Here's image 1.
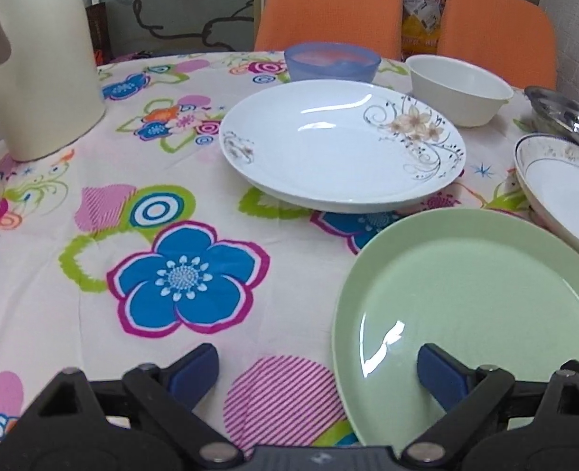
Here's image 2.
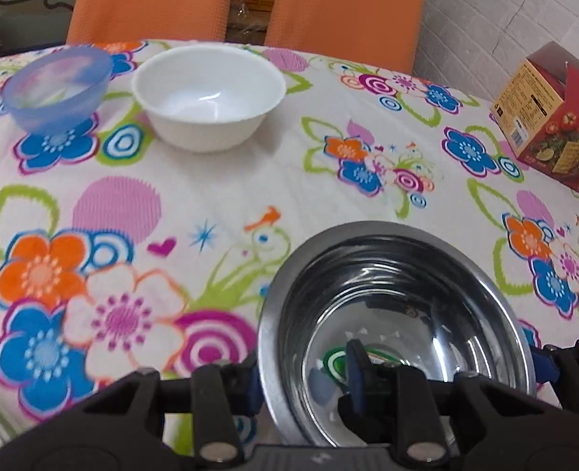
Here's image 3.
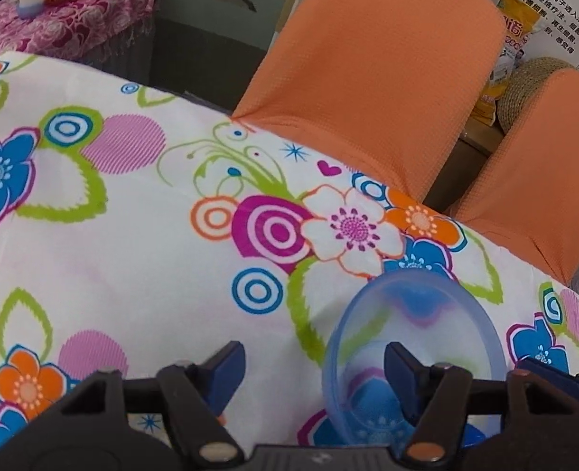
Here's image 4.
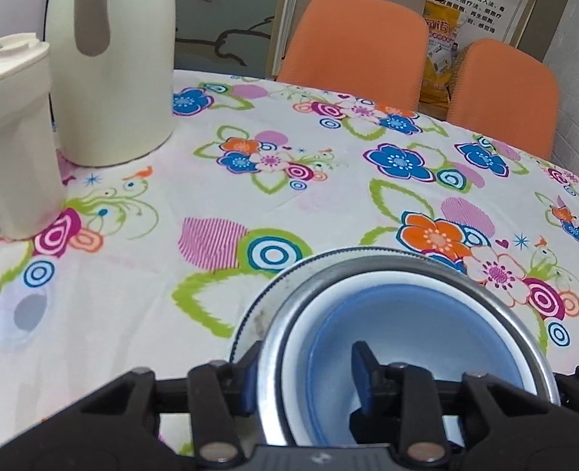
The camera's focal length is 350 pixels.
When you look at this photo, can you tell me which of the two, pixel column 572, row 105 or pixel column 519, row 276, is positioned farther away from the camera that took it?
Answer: pixel column 572, row 105
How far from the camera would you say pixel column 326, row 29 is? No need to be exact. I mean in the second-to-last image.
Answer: about 538 mm
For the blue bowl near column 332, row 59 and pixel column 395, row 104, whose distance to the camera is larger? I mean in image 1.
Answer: the blue bowl near column 332, row 59
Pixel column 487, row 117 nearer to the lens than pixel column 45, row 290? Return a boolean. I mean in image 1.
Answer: false
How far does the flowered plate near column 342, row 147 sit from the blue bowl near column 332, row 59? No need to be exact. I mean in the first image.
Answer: about 168 mm
